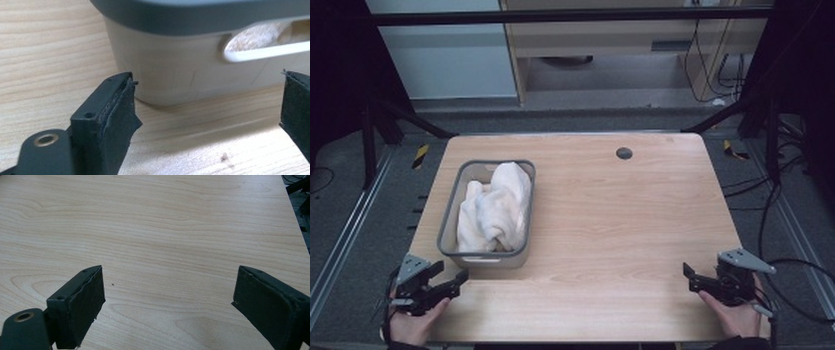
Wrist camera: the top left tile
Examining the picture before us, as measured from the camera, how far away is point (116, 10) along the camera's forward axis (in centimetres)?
8.6

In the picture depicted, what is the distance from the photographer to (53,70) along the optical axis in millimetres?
176

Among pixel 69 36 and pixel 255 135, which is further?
pixel 69 36

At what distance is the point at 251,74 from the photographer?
0.14 meters

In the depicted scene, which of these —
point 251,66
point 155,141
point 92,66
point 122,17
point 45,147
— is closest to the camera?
point 45,147

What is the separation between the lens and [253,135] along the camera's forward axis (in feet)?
0.50

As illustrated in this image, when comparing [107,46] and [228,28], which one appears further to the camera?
[107,46]

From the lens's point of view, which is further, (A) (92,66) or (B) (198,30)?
(A) (92,66)

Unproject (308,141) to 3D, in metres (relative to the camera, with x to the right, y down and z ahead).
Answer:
(0.054, 0.019, 0.081)

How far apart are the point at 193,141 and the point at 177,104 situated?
27 mm

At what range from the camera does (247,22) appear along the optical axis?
90 mm

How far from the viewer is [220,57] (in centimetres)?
11.5

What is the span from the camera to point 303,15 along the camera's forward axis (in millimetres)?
94

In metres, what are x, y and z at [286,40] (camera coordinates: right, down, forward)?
(0.080, -0.029, 0.139)

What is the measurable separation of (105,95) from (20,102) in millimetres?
104

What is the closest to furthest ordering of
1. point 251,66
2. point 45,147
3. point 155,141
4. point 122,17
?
1. point 45,147
2. point 122,17
3. point 251,66
4. point 155,141

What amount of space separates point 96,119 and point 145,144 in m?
0.08

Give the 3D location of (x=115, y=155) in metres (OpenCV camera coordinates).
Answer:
(-0.012, 0.022, 0.083)

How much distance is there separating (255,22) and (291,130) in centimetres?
4.5

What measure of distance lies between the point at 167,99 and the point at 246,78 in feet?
0.16

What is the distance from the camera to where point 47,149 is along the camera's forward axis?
0.07m

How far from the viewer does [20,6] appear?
0.688ft

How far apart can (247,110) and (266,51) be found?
0.05m
